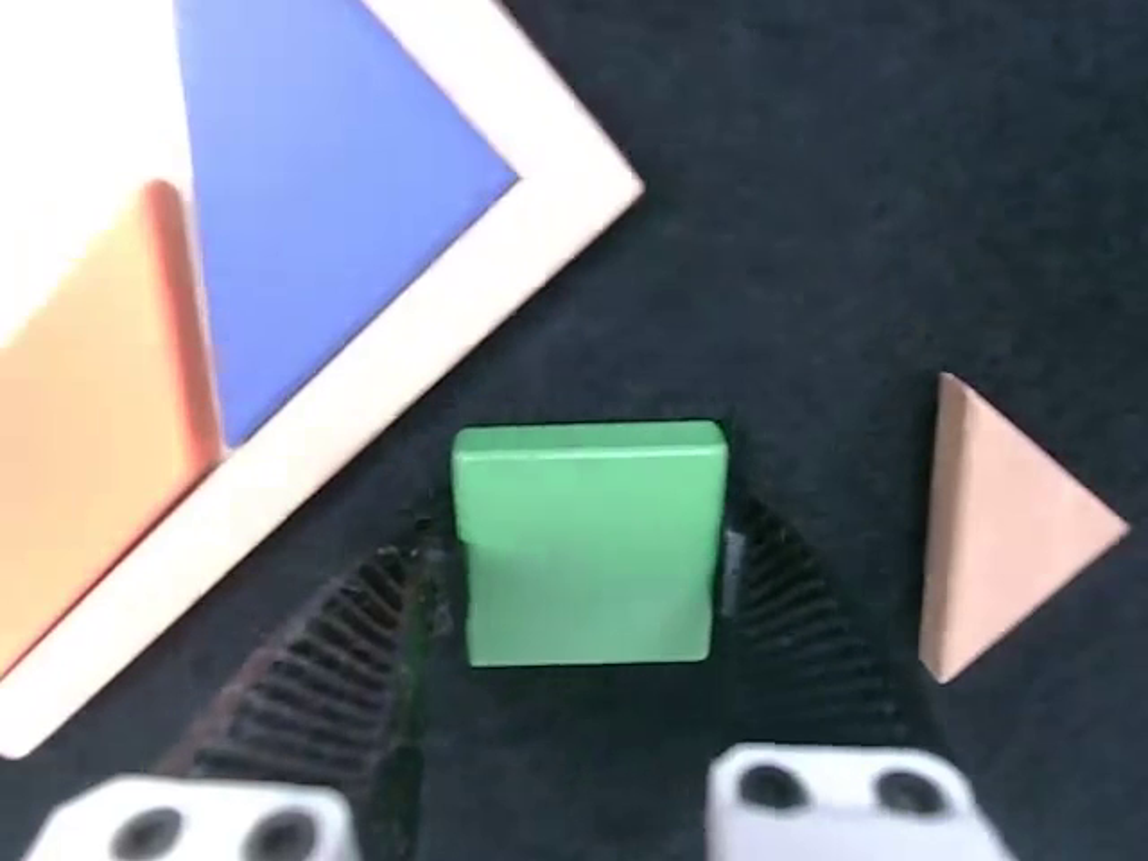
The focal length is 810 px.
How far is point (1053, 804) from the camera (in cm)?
16.0
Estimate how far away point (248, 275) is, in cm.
12.1
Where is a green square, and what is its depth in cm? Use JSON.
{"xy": [587, 521], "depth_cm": 12.6}
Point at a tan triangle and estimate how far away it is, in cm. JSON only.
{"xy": [1017, 528], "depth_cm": 13.5}
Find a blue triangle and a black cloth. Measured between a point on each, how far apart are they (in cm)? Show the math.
Blue triangle: pixel (341, 171), depth: about 11.6 cm
Black cloth: pixel (899, 196), depth: about 12.1 cm
Offset across the image: about 8.1 cm
Depth offset = 12.1 - 11.6 = 0.5 cm
Total distance = sqrt(offset across the image^2 + depth offset^2) = sqrt(8.1^2 + 0.5^2) = 8.1 cm
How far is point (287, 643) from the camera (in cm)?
9.6
